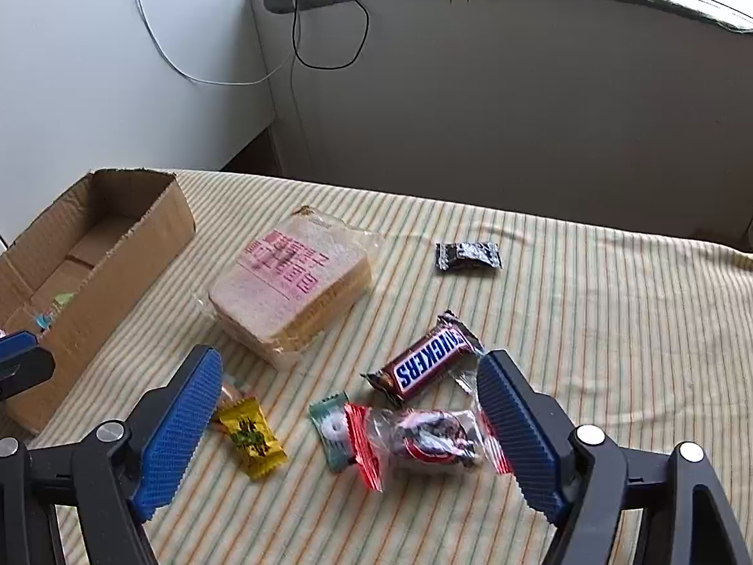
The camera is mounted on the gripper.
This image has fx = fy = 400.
Q1. Which one is deeper in the image, the bagged bread or the teal sweet at pixel column 335, row 428?
A1. The bagged bread, I'd say.

Q2. Tell me which of the striped cloth and the small dark wrapper sits nearer to the lens.
A2. It's the striped cloth.

Q3. Calculate the distance from the teal sweet at pixel column 335, row 428 to the yellow sweet at pixel column 252, row 437.
A3. About 49 millimeters apart.

Q4. Set the gripper width for the bagged bread: how wide is it?
A4. 106 millimeters, roughly.

